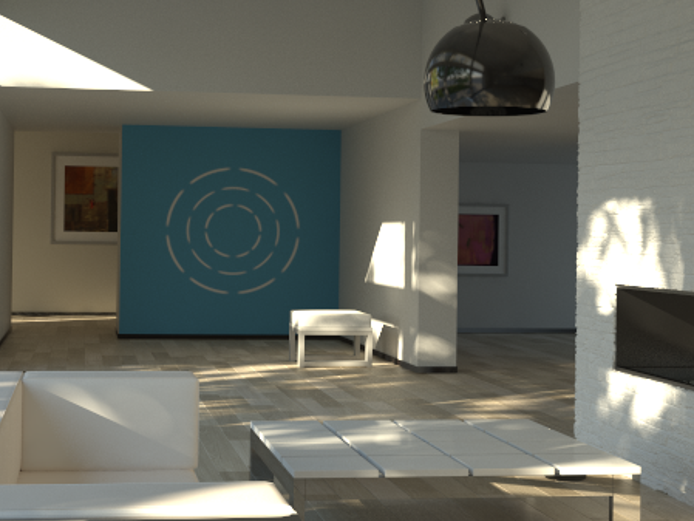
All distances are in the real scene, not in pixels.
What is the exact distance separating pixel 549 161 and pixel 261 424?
402 inches

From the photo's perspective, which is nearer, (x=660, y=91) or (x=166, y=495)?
(x=166, y=495)

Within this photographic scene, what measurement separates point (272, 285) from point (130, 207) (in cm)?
167

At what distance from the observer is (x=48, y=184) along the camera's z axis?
57.5 feet

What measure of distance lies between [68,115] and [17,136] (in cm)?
485

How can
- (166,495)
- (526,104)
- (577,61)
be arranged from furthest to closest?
(577,61), (526,104), (166,495)

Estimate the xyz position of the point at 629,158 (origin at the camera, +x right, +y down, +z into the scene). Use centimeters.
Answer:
(131, -47, 639)

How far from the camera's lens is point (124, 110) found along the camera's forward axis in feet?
40.4

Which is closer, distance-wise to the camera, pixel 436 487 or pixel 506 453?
pixel 436 487

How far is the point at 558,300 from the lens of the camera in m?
16.0

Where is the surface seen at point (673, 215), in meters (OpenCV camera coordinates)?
(1.40, -0.19, 5.93)

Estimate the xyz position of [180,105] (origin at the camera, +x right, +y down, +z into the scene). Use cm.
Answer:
(-145, -134, 1181)

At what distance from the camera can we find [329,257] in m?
14.4

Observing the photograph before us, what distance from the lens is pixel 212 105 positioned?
11.8 meters

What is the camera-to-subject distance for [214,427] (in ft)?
25.4

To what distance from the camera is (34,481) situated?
395 centimetres

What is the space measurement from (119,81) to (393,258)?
2.91 m

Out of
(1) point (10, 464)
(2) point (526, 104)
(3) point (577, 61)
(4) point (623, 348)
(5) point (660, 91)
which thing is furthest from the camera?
(3) point (577, 61)

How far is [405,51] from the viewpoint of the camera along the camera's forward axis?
10.9 metres

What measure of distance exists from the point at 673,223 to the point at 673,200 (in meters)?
0.10

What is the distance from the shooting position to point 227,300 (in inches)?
558

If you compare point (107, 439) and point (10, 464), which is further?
point (107, 439)

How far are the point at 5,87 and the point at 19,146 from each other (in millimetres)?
7205
